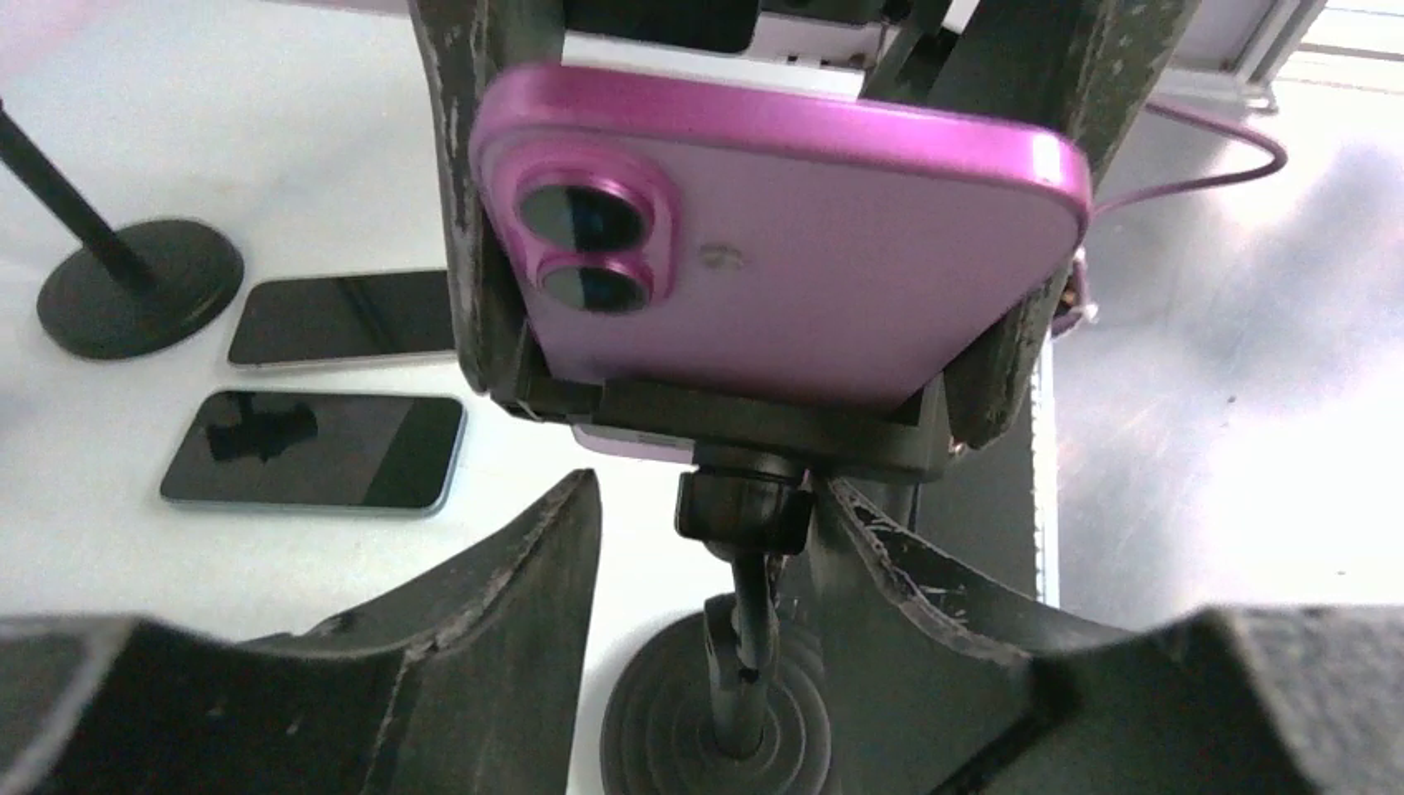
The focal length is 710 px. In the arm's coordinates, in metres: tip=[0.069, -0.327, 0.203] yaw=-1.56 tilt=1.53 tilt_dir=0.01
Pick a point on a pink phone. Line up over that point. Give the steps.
Pink phone: at (772, 244)
Spot straight below the gripper: (695, 483)
Gap right in the image ≈ 0.011 m
Gap up in the image ≈ -0.010 m, after correcting for the viewing angle (in raw pixels, the point is above the landing spot)
Image right, in the arm's axes = (cos(yaw), sin(yaw)) = (cos(-1.56), sin(-1.56)) = (0.011, -1.000)
Image up, in the arm's axes = (-sin(yaw), cos(yaw)) = (1.000, 0.011)
Move = gap right · image right + gap up · image up = 0.011 · (0.011, -1.000) + (-0.010) · (1.000, 0.011) = (-0.010, -0.011) m
Target = tip + move = (0.069, -0.327) + (-0.010, -0.011) = (0.059, -0.338) m
Distance to move = √((-0.010)² + (-0.011)²) = 0.015 m
Lined up already (within 0.02 m)? 0.015 < 0.02, so yes
